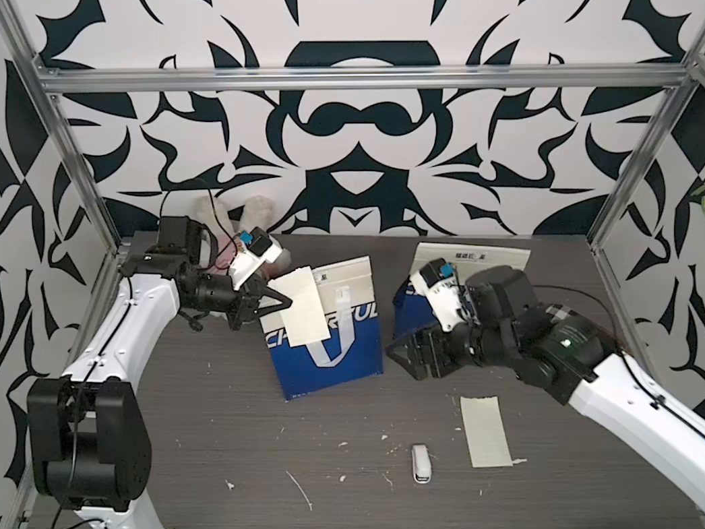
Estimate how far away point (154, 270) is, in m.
0.633
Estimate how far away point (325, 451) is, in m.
0.909
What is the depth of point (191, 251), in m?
0.739
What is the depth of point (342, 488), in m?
0.864
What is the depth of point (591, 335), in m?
0.529
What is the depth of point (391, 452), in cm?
90.0
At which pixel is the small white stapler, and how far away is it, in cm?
(422, 471), 84.7 cm
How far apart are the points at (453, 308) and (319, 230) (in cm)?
65.2
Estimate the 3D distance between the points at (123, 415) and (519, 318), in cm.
41.5
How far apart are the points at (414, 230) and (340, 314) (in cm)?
48.3
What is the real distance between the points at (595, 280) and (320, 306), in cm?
71.2
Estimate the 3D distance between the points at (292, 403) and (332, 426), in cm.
8.8
